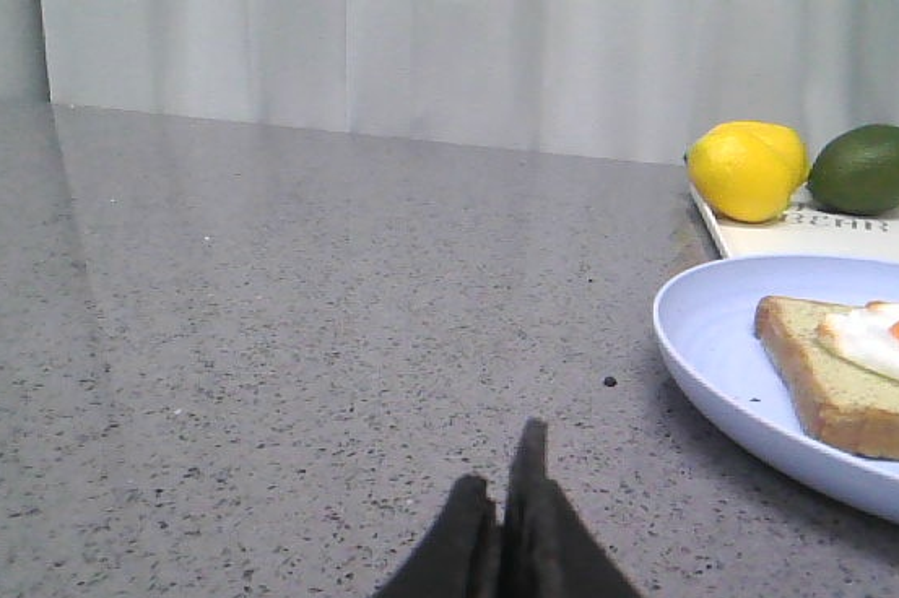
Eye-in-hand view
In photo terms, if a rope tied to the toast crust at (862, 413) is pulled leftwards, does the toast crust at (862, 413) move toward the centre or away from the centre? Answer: Toward the centre.
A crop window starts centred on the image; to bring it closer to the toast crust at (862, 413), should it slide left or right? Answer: Right.
